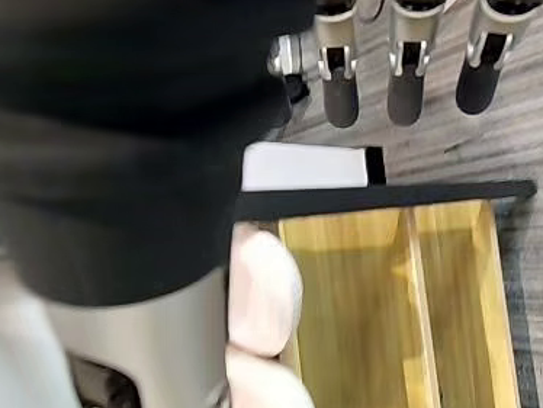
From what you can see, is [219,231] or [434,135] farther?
[434,135]

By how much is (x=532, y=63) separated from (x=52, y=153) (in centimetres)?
69.4

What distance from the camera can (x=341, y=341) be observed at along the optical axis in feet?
1.681

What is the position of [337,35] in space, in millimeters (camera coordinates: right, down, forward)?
(21, -54, 144)

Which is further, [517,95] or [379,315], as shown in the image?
[517,95]

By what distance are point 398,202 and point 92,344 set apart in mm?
369

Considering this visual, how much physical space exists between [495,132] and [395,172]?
0.615 feet

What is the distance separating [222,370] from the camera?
0.072m

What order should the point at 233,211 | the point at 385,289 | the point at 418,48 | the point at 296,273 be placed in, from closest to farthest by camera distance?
the point at 233,211 < the point at 418,48 < the point at 296,273 < the point at 385,289

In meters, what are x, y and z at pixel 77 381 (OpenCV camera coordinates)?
(-0.026, 0.024, 0.064)

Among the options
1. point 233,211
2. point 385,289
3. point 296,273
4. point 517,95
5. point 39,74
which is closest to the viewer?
point 39,74

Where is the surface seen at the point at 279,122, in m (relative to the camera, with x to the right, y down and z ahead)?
(0.001, -0.012, 0.064)

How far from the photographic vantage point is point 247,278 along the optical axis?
331 mm

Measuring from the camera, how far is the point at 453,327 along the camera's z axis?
58.2 centimetres

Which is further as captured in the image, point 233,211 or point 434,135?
point 434,135

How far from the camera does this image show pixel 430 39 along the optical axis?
149 millimetres

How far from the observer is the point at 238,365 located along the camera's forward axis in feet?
1.109

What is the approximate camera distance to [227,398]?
0.077 metres

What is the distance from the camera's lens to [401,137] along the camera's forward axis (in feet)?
2.509

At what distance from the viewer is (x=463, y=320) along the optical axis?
574 mm

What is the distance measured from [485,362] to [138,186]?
63.0 centimetres

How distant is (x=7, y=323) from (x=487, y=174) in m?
0.615

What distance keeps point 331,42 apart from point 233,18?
0.358 feet
